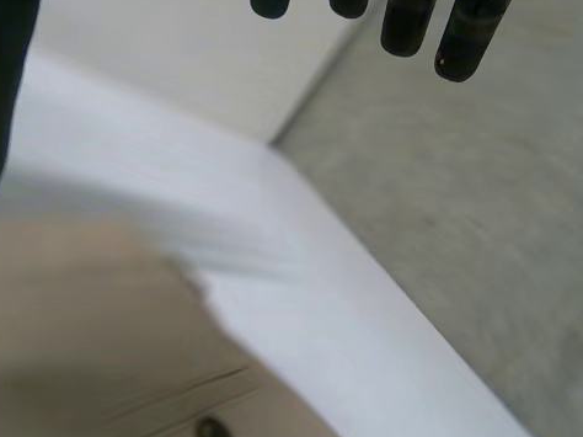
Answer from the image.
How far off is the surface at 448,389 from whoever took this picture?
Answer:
around 55.6 cm
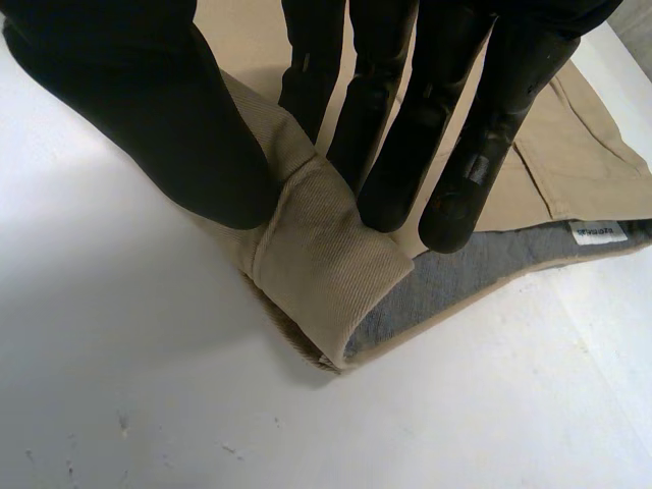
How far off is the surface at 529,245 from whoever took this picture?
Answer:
around 23.6 cm
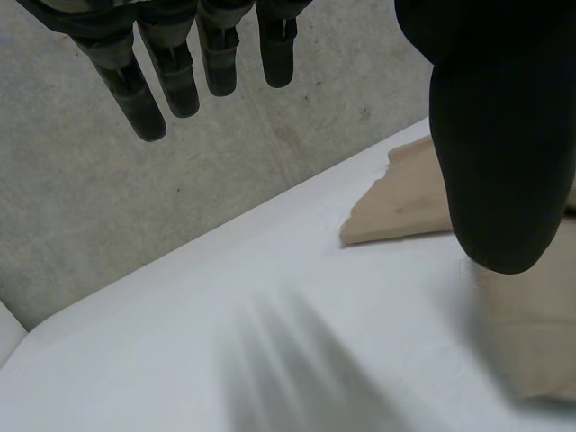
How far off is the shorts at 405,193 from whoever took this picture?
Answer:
around 44.1 cm
